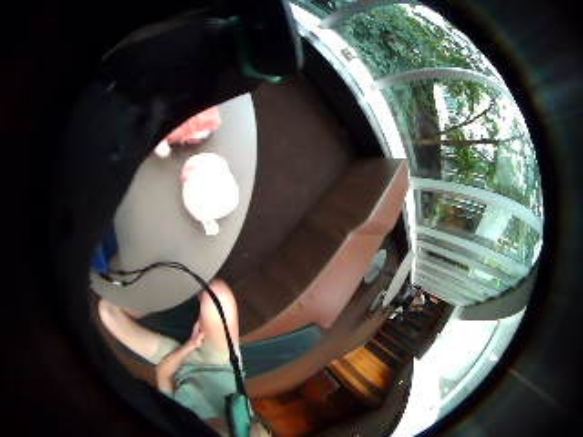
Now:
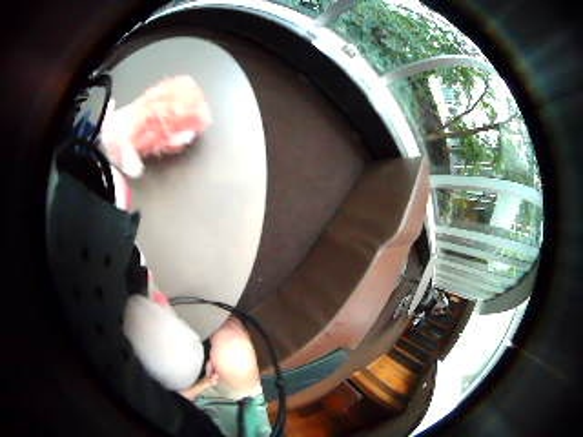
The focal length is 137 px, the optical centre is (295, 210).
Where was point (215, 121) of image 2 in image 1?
[226, 127]
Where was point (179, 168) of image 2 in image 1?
[192, 153]
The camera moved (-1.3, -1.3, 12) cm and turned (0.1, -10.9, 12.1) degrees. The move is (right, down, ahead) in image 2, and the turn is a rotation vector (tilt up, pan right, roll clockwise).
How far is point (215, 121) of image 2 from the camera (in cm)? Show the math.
Match in image 1: (226, 127)
Lens distortion: too large to triangulate
Estimated depth: about 18.9 cm
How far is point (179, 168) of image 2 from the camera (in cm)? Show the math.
Match in image 1: (192, 153)
Lens distortion: too large to triangulate
Estimated depth: about 18.1 cm
